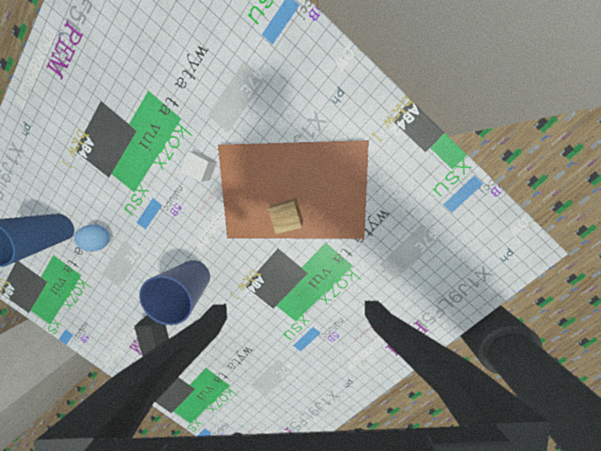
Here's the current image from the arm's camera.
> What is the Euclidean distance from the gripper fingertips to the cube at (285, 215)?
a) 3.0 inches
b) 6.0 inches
b)
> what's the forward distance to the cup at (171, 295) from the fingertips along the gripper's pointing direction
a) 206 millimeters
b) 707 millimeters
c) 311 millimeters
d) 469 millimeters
a)
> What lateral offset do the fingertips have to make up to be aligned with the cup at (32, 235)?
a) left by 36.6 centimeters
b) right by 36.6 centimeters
a)
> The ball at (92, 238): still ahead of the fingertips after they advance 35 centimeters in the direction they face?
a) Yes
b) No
b)
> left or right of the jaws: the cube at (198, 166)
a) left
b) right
a)
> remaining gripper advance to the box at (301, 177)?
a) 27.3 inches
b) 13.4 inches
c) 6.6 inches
c)
